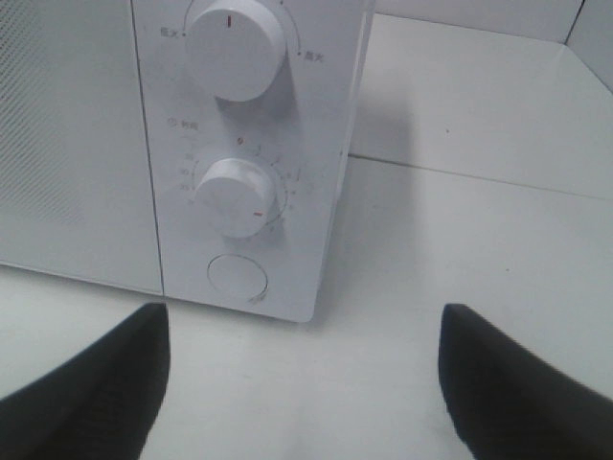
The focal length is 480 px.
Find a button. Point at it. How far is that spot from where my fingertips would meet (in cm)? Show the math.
Where the fingertips would meet: at (307, 336), depth ≈ 12.0 cm
Button: at (237, 278), depth ≈ 27.5 cm
Forward = object depth - fingertip depth = 27.5 - 12.0 = 15.5 cm
Right of the fingertips ≈ -4.0 cm
Down from the fingertips ≈ 0.7 cm
Total distance = sqrt(forward^2 + right^2 + down^2) = sqrt(15.5^2 + (-4.0)^2 + 0.7^2) = 16.0 cm
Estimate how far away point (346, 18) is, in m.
0.18
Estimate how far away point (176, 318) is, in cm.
30.1
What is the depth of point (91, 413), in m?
0.08
